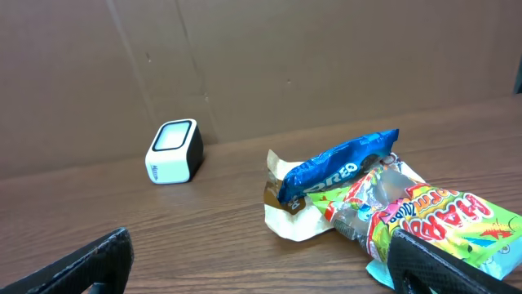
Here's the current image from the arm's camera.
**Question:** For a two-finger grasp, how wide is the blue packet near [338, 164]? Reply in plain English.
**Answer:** roughly 4.6 centimeters

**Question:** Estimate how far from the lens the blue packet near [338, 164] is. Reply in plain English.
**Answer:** Looks like 35.2 centimeters.

